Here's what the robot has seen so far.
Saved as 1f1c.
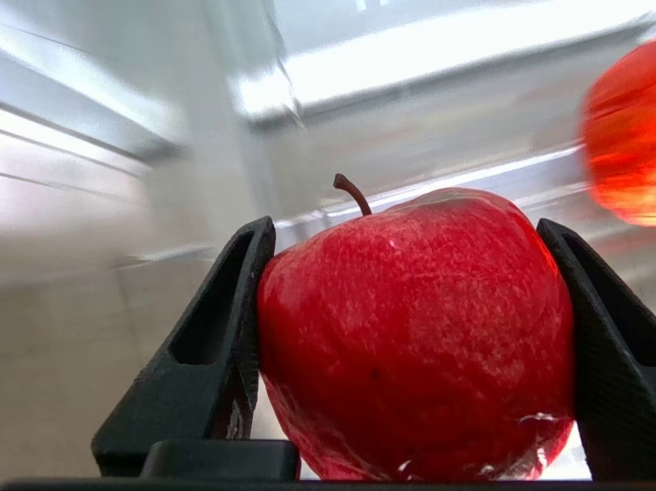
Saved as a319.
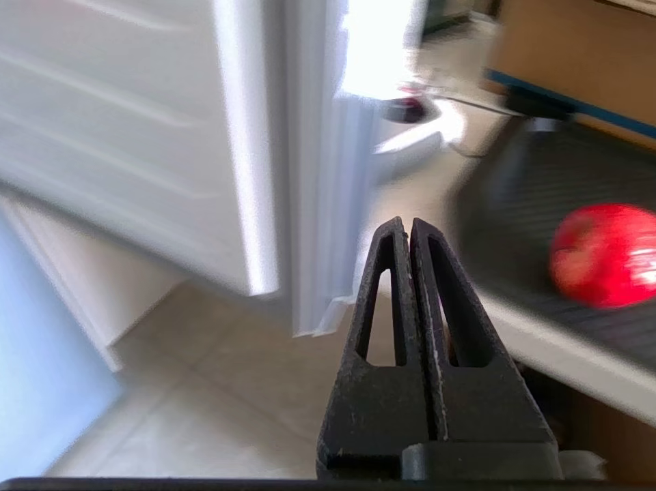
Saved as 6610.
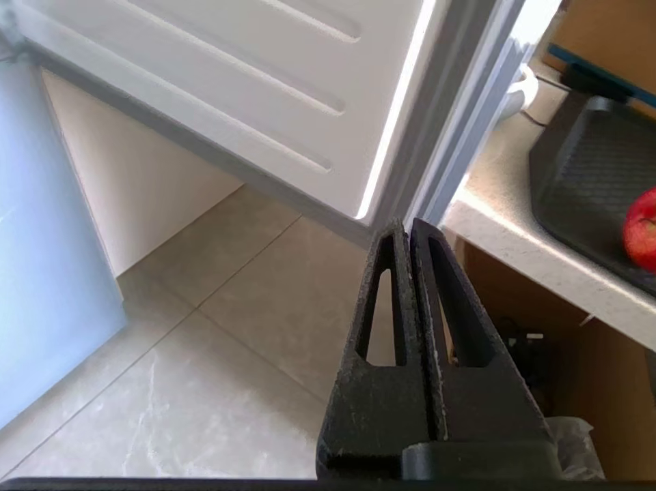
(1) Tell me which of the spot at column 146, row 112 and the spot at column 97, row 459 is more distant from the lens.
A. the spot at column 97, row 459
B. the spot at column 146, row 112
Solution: A. the spot at column 97, row 459
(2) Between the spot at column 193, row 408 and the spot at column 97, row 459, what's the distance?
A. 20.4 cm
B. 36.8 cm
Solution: A. 20.4 cm
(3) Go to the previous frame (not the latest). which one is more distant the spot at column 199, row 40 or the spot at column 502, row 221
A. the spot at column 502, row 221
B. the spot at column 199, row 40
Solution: A. the spot at column 502, row 221
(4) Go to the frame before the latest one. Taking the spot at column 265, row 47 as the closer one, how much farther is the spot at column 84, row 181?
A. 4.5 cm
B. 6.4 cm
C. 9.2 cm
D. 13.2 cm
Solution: D. 13.2 cm
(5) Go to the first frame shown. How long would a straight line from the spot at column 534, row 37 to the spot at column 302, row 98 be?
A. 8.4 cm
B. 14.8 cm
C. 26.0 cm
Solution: B. 14.8 cm
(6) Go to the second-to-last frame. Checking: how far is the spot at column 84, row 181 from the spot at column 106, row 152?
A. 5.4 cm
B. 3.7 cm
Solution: A. 5.4 cm
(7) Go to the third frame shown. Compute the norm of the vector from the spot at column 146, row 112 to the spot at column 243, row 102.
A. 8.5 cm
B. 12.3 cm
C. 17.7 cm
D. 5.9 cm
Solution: B. 12.3 cm
